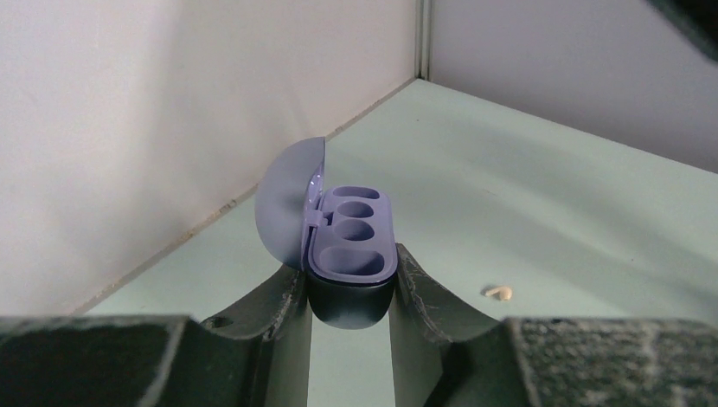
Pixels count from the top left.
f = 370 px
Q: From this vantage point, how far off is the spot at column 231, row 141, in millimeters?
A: around 599 mm
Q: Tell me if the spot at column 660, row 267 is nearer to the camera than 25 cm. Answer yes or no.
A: no
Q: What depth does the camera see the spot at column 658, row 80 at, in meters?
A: around 0.607 m
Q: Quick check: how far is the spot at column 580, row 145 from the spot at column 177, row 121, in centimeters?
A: around 66.3 cm
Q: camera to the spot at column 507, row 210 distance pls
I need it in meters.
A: around 0.567 m
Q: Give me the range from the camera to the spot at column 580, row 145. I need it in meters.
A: around 0.657 m
